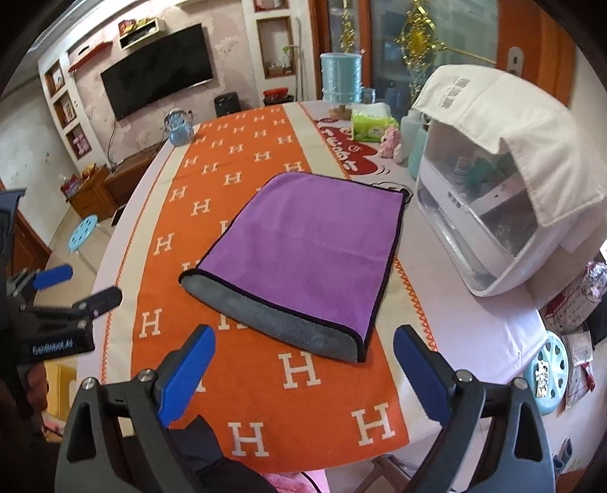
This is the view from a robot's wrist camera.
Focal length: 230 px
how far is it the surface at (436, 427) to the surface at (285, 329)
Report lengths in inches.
Just about 9.3 in.
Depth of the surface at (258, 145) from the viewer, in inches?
Estimated at 24.3 in.
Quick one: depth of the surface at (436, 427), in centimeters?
About 19.5 cm from the camera.
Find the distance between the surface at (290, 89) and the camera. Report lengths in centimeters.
Around 167.6 cm.
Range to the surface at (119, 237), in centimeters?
About 44.5 cm.
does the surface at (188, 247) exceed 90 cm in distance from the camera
no
